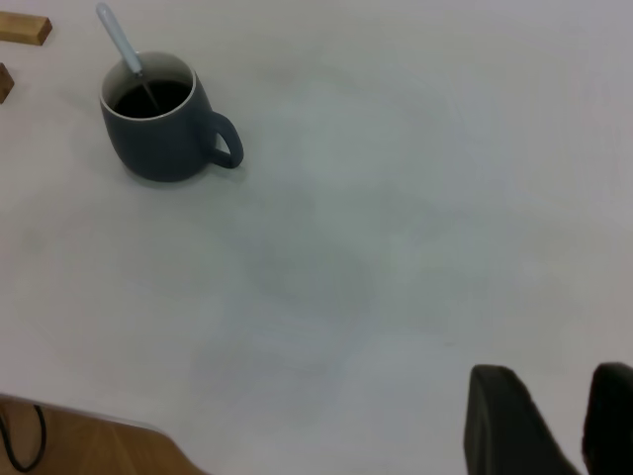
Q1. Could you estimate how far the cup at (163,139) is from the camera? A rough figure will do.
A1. 21 in

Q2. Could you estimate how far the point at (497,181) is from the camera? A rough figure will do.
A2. 23 in

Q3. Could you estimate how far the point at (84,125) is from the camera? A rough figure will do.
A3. 24 in

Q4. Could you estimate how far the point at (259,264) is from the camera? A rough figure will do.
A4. 21 in

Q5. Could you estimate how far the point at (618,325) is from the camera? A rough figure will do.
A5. 20 in

